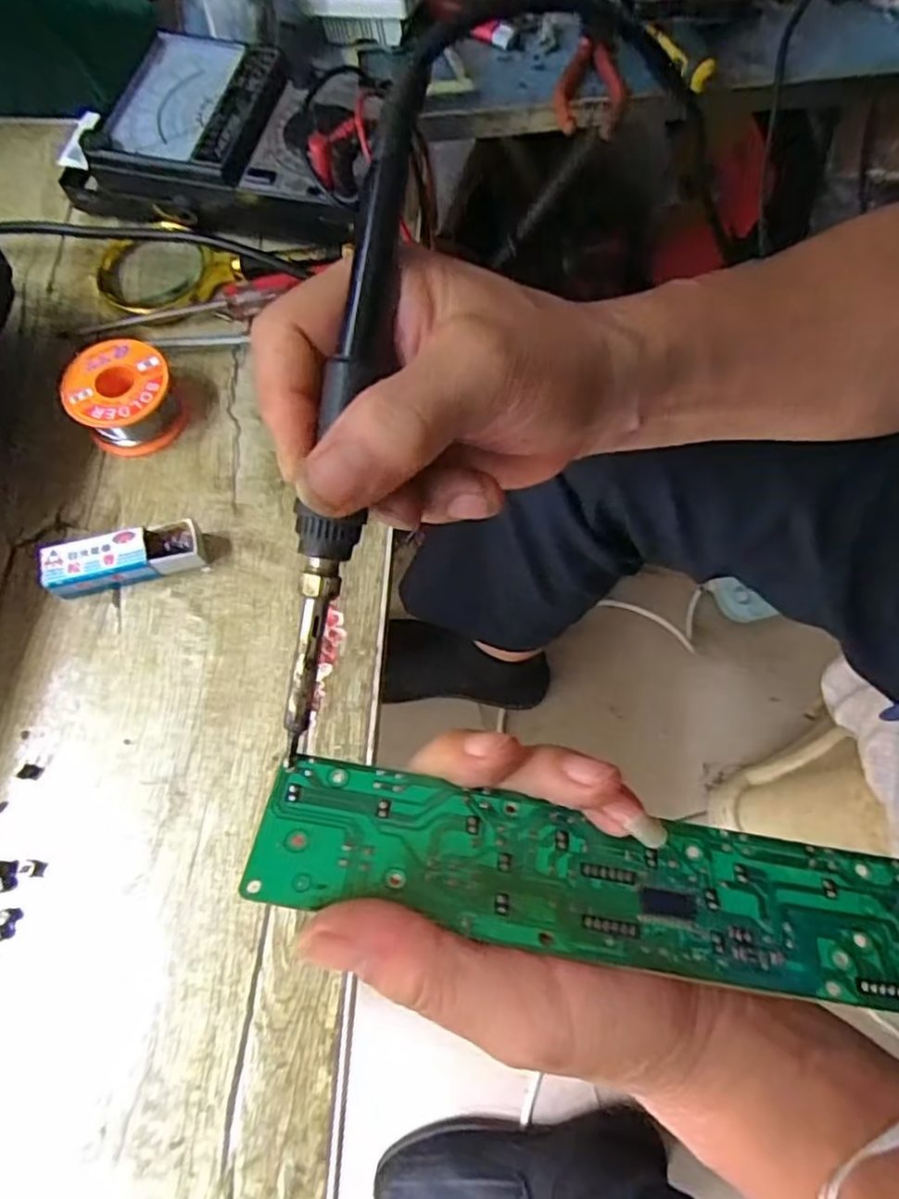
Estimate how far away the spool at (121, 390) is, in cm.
35.9
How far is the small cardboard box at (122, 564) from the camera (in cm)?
33.2
